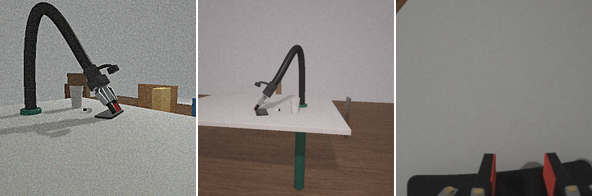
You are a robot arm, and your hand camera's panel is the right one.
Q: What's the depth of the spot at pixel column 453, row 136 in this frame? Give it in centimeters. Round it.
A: 18 centimeters.
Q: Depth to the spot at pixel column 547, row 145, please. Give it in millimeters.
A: 169 millimeters.
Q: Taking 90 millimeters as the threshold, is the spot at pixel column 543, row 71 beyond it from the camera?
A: Yes.
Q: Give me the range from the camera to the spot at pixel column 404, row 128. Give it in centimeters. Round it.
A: 19 centimeters.
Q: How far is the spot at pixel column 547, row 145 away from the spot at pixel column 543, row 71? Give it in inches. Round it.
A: 3 inches.
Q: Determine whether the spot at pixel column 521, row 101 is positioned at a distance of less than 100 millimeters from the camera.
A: No.
